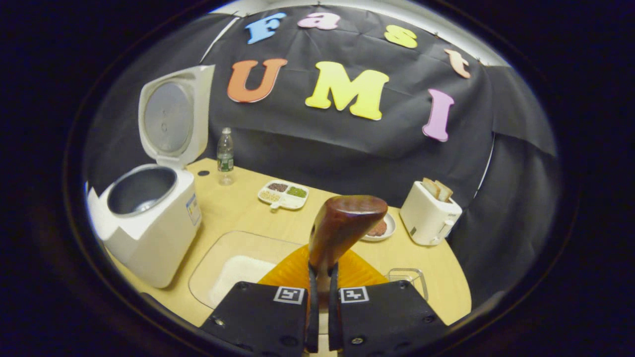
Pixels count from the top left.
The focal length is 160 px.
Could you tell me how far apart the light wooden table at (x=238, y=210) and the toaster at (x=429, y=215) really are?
0.551 m
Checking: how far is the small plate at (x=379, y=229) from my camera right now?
0.422 m
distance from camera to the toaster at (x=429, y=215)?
0.368 m
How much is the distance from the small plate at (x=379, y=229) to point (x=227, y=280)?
0.411 m
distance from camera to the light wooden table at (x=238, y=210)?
0.412 m
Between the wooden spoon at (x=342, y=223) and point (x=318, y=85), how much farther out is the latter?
0.533 m
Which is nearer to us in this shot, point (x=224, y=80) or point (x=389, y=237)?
point (x=389, y=237)
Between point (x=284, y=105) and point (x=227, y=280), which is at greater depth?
point (x=284, y=105)
